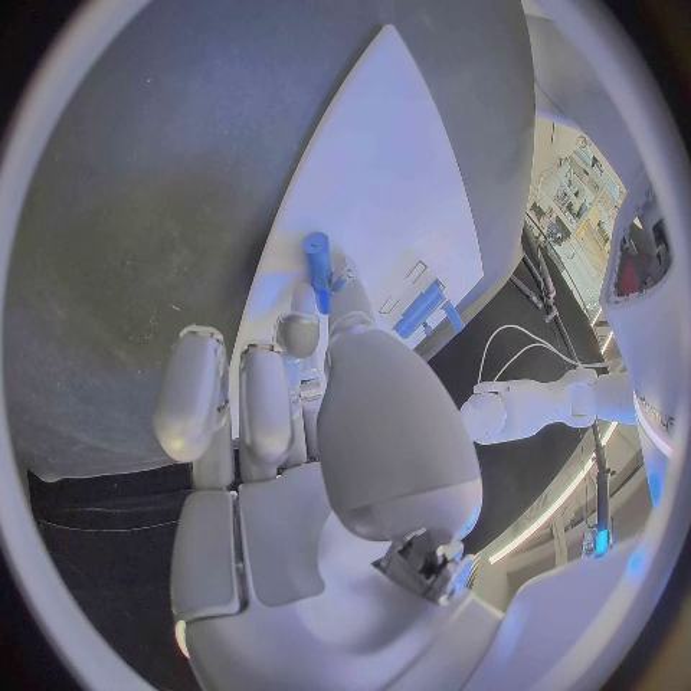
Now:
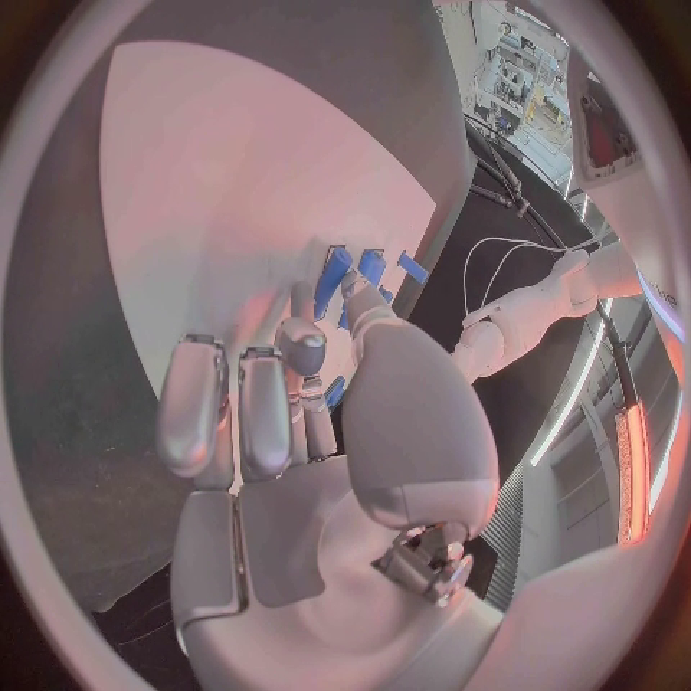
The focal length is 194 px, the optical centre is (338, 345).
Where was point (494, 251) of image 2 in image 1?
[516, 340]
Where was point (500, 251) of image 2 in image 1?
[521, 342]
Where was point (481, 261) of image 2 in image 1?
[502, 344]
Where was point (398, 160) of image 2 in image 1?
[475, 225]
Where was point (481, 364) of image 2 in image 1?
[481, 430]
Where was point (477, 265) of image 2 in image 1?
[498, 346]
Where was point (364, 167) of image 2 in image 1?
[457, 218]
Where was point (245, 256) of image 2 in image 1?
[378, 228]
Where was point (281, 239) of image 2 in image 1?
[400, 234]
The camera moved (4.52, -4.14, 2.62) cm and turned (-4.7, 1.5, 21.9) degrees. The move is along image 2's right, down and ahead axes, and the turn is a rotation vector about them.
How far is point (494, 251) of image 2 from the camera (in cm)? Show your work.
Same point in image 1: (516, 340)
Lens distortion: too large to triangulate
Depth by eye ≈ 55.0 cm
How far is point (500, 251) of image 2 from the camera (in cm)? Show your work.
Same point in image 1: (521, 342)
Lens distortion: too large to triangulate
Depth by eye ≈ 54.7 cm
